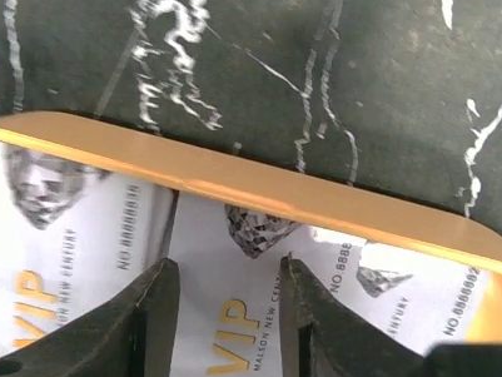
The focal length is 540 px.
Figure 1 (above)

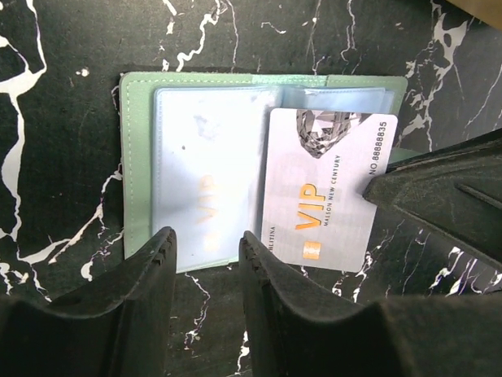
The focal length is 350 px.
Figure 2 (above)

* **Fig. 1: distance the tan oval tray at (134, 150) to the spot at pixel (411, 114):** 0.077 meters
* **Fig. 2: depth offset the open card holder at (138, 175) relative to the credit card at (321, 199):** -0.025 meters
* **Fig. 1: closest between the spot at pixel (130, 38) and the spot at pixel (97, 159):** The spot at pixel (97, 159)
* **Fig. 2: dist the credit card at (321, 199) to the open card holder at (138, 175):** 0.088 meters
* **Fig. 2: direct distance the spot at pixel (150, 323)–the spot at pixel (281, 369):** 0.039 meters
